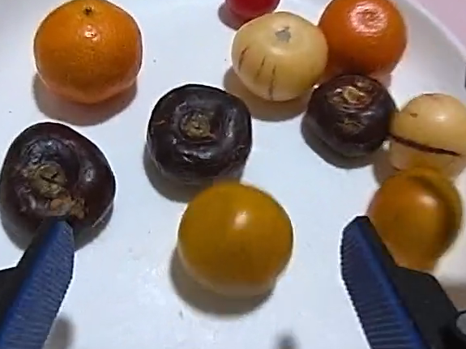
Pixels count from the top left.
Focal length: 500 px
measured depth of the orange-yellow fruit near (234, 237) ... 6 inches
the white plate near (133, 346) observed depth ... 6 inches
